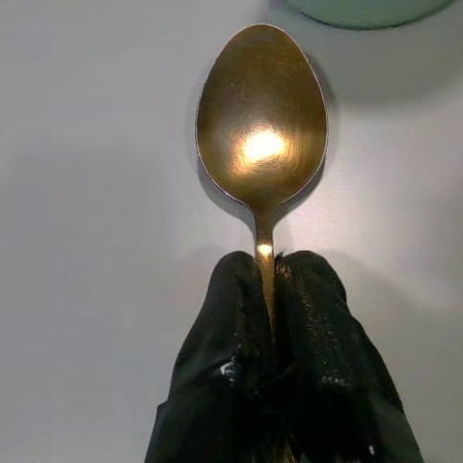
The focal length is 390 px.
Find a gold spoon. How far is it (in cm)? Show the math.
Location: (260, 117)
Edges: (199, 157), (304, 189)
Size in pixels = √((304 - 199)² + (189 - 157)²) = 110 px
Physical size ≈ 3.3 cm
Distance from the camera = focal length · physical size / size in pixels = 390 · 3.3 / 110 = 11.7 cm
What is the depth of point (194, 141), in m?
0.135
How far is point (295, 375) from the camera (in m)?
0.067
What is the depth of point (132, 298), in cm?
12.1
